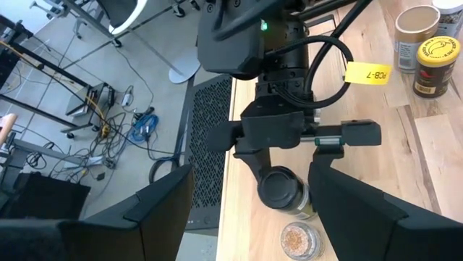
(1) how much to nudge the hand left or right for the yellow-lidded jar located at 438,53
(in centimeters)
Solution: right: 29.3cm
(2) In the eye-in-hand camera, how far vertically is the yellow-lidded jar located at 438,53 from the gripper's approach line? (in centimeters)
Solution: up: 4.9cm
(3) Going 50cm along the direction the fingers point: short of the yellow-lidded jar located at 438,53 still? Reply YES or NO.
Solution: NO
